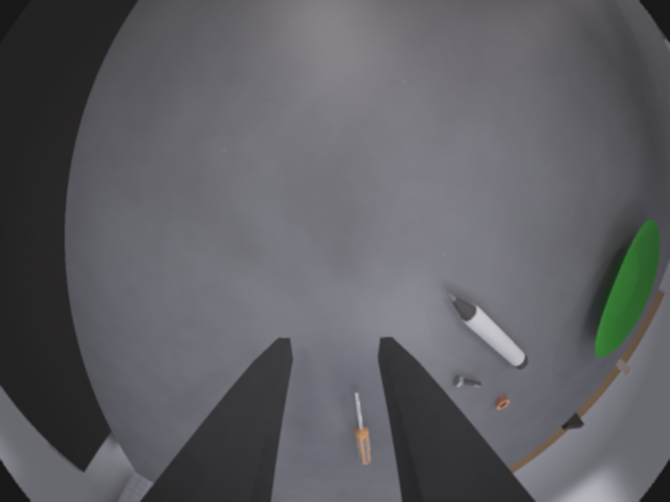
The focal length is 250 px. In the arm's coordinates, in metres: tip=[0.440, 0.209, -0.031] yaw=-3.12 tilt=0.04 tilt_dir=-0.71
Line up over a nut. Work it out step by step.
Nut: pixel (501, 402)
Where the gripper would land: (336, 309)
Offset right in the picture ≈ 0.147 m
Offset up in the picture ≈ -0.105 m
Picture right, in the arm's axes = (cos(yaw), sin(yaw)) = (cos(-3.12), sin(-3.12)) = (-1.000, -0.022)
Picture up, in the arm's axes = (-sin(yaw), cos(yaw)) = (0.022, -1.000)
Move = offset right × picture right + offset up × picture up = 0.147 × (-1.000, -0.022) + (-0.105) × (0.022, -1.000) = (-0.149, 0.102) m
New position = tip + move = (0.440, 0.209) + (-0.149, 0.102) = (0.291, 0.311) m
Distance to move = √((-0.149)² + 0.102²) = 0.181 m
Lined up already (within 0.02 m)? 0.181 ≥ 0.02, so no
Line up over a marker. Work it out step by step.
Marker: pixel (489, 332)
Where the gripper would land: (336, 309)
Offset right in the picture ≈ 0.092 m
Offset up in the picture ≈ -0.014 m
Picture right, in the arm's axes = (cos(yaw), sin(yaw)) = (cos(-3.12), sin(-3.12)) = (-1.000, -0.022)
Picture up, in the arm's axes = (-sin(yaw), cos(yaw)) = (0.022, -1.000)
Move = offset right × picture right + offset up × picture up = 0.092 × (-1.000, -0.022) + (-0.014) × (0.022, -1.000) = (-0.092, 0.012) m
New position = tip + move = (0.440, 0.209) + (-0.092, 0.012) = (0.348, 0.221) m
Distance to move = √((-0.092)² + 0.012²) = 0.093 m
Lined up already (within 0.02 m)? 0.093 ≥ 0.02, so no
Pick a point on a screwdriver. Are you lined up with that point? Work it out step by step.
Screwdriver: pixel (362, 435)
Where the gripper would land: (336, 309)
Offset right in the picture ≈ 0.020 m
Offset up in the picture ≈ -0.117 m
Picture right, in the arm's axes = (cos(yaw), sin(yaw)) = (cos(-3.12), sin(-3.12)) = (-1.000, -0.022)
Picture up, in the arm's axes = (-sin(yaw), cos(yaw)) = (0.022, -1.000)
Move = offset right × picture right + offset up × picture up = 0.020 × (-1.000, -0.022) + (-0.117) × (0.022, -1.000) = (-0.023, 0.117) m
New position = tip + move = (0.440, 0.209) + (-0.023, 0.117) = (0.417, 0.326) m
Distance to move = √((-0.023)² + 0.117²) = 0.119 m
Lined up (within 0.02 m)? 0.119 ≥ 0.02, so no
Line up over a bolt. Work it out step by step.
Bolt: pixel (466, 382)
Where the gripper would land: (336, 309)
Offset right in the picture ≈ 0.095 m
Offset up in the picture ≈ -0.066 m
Picture right, in the arm's axes = (cos(yaw), sin(yaw)) = (cos(-3.12), sin(-3.12)) = (-1.000, -0.022)
Picture up, in the arm's axes = (-sin(yaw), cos(yaw)) = (0.022, -1.000)
Move = offset right × picture right + offset up × picture up = 0.095 × (-1.000, -0.022) + (-0.066) × (0.022, -1.000) = (-0.096, 0.064) m
New position = tip + move = (0.440, 0.209) + (-0.096, 0.064) = (0.344, 0.273) m
Distance to move = √((-0.096)² + 0.064²) = 0.115 m
Lined up already (within 0.02 m)? 0.115 ≥ 0.02, so no
